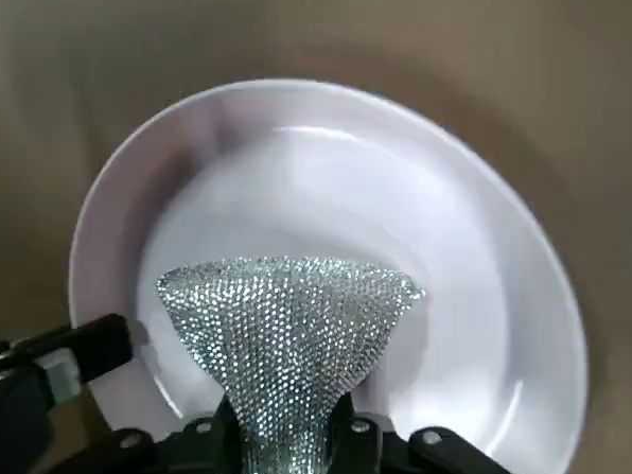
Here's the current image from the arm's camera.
Prompt: The silver sponge near x=284, y=325 — depth (centimeters)? Digits only.
Response: 11.6

Prompt: Depth-wise, how much farther is the spot at x=67, y=108 than the spot at x=595, y=121 (centimeters)? Digits only.
Response: 5.7

Prompt: farther from camera: the spot at x=103, y=212 or the spot at x=427, y=10?
Response: spot at x=103, y=212

Prompt: Straight-line distance, the plate near x=336, y=169 to the silver sponge near x=284, y=325 (centimeters)? Digits only.
Response: 5.3

